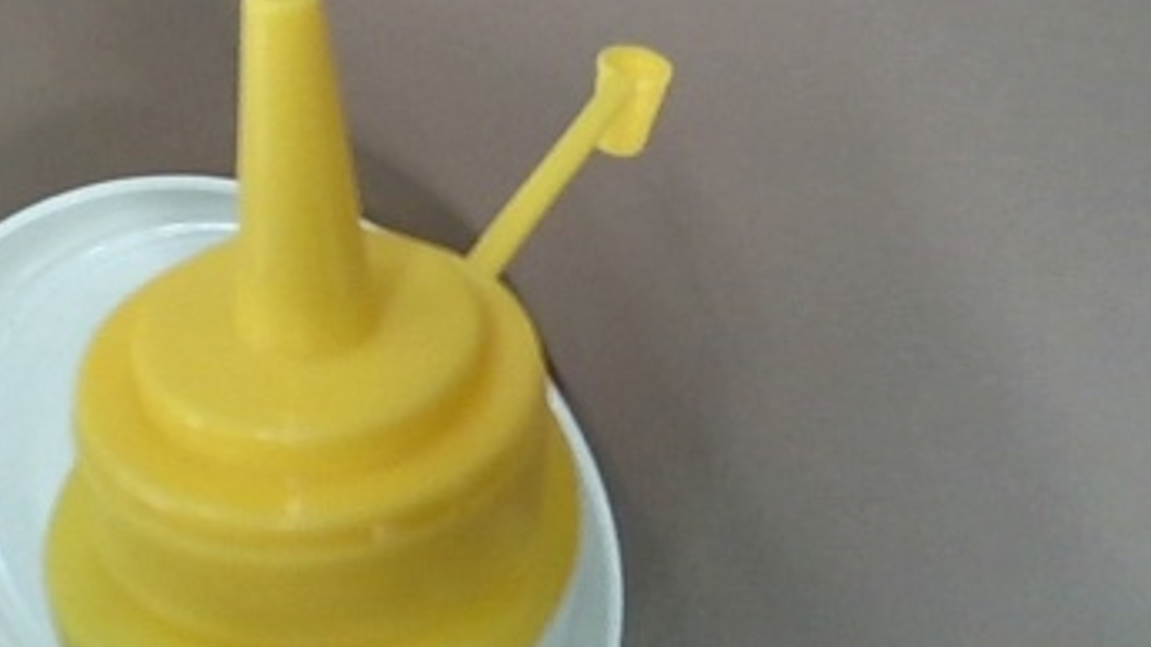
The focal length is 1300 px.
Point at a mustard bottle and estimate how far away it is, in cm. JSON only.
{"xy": [315, 541], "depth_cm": 9.0}
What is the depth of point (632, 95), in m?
0.27
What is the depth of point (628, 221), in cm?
30.2
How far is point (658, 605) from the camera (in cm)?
32.8
